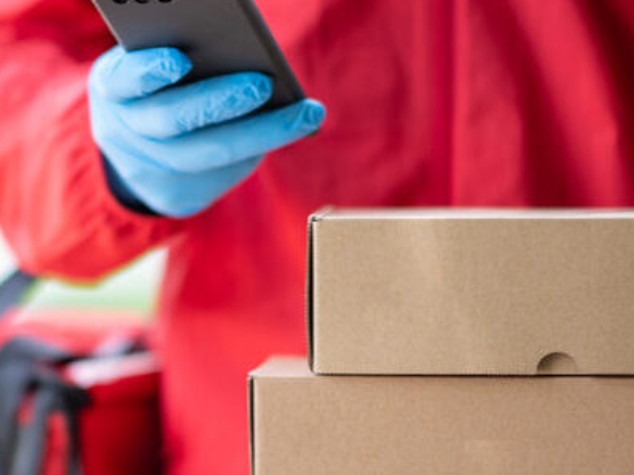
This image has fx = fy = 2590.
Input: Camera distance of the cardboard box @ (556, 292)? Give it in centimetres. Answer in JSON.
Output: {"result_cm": 112.4}
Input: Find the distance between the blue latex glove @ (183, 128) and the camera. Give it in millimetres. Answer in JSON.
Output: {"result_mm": 1215}
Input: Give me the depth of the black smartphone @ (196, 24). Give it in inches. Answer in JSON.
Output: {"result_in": 46.1}
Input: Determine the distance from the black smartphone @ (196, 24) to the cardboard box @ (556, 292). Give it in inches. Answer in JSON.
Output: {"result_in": 7.9}
